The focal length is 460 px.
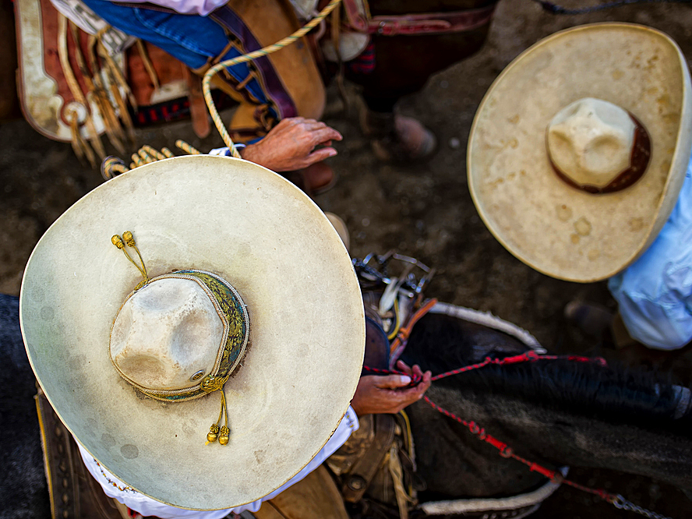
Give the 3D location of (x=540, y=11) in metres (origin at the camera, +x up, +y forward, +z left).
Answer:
(1.36, 2.50, -1.06)

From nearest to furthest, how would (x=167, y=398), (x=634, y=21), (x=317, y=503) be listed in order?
(x=167, y=398) → (x=317, y=503) → (x=634, y=21)

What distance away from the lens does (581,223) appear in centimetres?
156

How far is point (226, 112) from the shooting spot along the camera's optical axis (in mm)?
1780

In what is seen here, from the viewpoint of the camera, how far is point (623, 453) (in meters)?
1.18

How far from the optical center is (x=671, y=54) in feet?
4.58

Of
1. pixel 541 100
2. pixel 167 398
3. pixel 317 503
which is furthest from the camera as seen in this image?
pixel 541 100

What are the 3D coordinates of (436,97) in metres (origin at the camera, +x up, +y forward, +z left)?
(0.91, 2.58, -0.51)

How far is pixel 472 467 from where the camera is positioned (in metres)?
1.53

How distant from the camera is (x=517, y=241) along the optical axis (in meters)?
1.68

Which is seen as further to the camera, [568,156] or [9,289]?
[9,289]

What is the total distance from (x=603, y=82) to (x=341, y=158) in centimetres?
134

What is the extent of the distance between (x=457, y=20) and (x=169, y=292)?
153cm

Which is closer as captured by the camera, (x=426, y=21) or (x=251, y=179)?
(x=251, y=179)

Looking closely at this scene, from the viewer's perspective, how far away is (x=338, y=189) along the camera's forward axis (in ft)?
8.27

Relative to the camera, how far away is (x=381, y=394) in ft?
4.06

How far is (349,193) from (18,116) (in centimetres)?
150

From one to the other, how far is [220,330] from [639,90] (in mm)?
1484

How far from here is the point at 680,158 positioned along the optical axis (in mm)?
1296

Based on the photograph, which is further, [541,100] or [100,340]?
[541,100]

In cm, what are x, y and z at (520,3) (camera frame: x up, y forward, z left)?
(141, 251, -96)

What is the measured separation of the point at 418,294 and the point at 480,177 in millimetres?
517

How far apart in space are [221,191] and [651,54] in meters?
1.40
